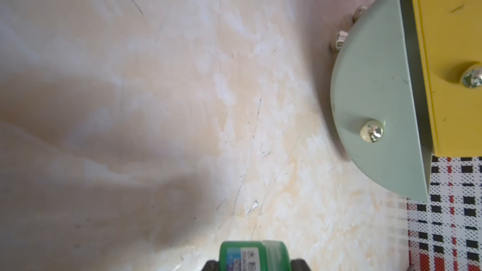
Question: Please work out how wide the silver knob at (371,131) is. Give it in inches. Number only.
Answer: 0.8

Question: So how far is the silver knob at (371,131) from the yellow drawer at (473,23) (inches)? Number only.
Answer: 5.0

